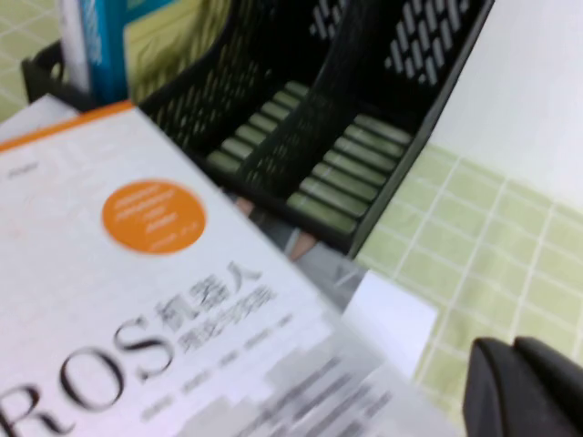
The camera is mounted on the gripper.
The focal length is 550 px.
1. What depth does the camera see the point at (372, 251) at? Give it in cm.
43.7
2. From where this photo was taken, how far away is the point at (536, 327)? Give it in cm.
41.8
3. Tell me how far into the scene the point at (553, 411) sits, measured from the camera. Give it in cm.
8.3
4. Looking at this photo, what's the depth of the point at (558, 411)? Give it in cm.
8.3
